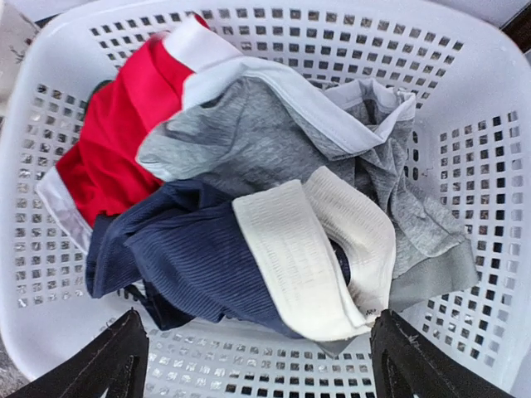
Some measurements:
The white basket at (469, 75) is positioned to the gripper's right.
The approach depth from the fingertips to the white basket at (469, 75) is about 103 mm.
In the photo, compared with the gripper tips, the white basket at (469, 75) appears higher.
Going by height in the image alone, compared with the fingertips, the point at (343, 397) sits lower.
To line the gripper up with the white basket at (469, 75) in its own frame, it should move 142 mm to the right and 101 mm up.
